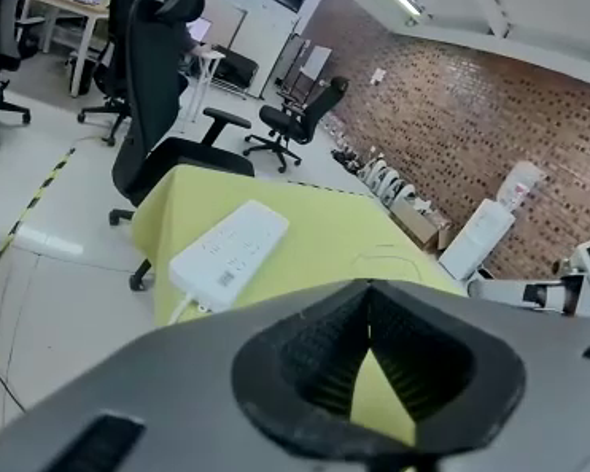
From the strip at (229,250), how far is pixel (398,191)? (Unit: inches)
Somewhere around 108.5 inches.
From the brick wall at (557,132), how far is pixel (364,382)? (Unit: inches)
Somewhere around 108.0 inches.
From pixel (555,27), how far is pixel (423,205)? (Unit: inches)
Somewhere around 102.3 inches.
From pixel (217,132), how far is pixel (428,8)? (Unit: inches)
Somewhere around 154.9 inches.
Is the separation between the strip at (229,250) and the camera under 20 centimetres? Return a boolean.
False
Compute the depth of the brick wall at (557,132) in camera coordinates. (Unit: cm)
Depth: 125.2 centimetres.
